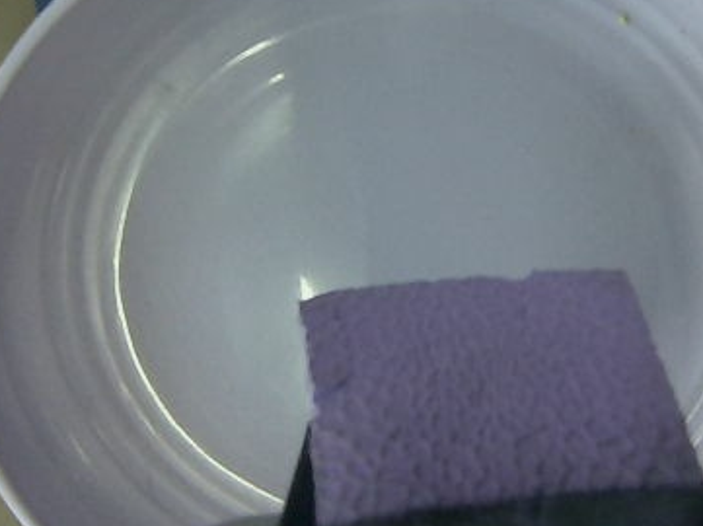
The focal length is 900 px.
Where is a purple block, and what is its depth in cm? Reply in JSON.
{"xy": [468, 390], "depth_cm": 13.8}
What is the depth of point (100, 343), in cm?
21.3
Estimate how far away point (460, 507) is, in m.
0.12
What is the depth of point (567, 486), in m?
0.12
